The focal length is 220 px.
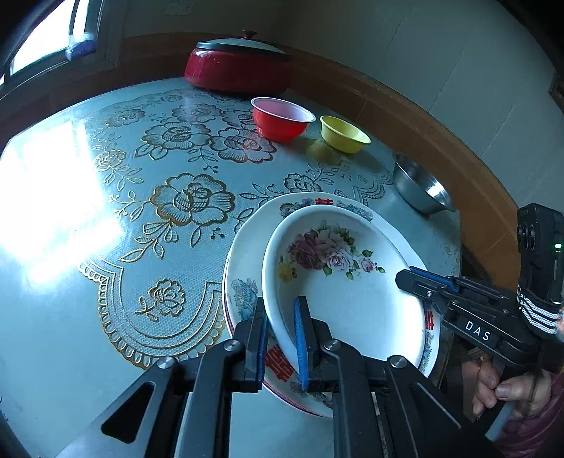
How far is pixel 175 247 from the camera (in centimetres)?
18.2

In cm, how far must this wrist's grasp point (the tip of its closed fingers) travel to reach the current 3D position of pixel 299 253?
4.7

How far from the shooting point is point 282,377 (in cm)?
10.6

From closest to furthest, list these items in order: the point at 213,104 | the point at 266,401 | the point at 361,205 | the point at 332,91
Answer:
the point at 266,401 → the point at 361,205 → the point at 213,104 → the point at 332,91

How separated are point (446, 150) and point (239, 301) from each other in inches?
51.53

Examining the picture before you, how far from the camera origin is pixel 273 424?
120 millimetres

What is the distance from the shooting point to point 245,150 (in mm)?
307

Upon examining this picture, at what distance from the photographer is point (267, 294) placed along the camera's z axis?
11.7 cm

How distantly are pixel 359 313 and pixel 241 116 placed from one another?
0.416 meters

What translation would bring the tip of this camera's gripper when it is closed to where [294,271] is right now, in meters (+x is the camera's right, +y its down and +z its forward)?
(0.010, -0.017, 0.027)

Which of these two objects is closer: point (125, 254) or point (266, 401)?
point (266, 401)

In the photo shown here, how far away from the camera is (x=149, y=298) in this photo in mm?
148

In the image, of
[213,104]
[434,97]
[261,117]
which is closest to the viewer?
[261,117]

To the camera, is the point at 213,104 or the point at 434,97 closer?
the point at 213,104

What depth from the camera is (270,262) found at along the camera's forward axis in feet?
0.429

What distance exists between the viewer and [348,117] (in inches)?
45.07

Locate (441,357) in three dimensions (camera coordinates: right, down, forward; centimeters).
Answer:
(20.2, 14.0, 19.1)

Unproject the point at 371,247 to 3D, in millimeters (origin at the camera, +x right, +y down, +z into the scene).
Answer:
(86, 1, 192)

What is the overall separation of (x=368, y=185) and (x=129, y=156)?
390mm

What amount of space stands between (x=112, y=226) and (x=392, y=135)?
52.89 inches

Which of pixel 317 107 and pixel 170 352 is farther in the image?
pixel 317 107

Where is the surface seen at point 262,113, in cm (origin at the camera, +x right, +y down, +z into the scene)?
(-3.0, -21.2, 30.0)

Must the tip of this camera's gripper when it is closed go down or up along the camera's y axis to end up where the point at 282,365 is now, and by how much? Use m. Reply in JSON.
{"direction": "down", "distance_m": 0.033}

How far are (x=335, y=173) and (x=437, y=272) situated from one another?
0.780ft

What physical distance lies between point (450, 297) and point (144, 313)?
0.234 metres

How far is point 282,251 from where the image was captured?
14.7 centimetres

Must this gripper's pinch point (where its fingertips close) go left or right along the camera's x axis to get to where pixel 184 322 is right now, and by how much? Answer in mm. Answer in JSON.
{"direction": "left", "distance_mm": 73}
